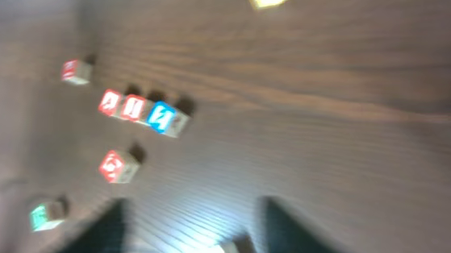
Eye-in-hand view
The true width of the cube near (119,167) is 41 millimeters.
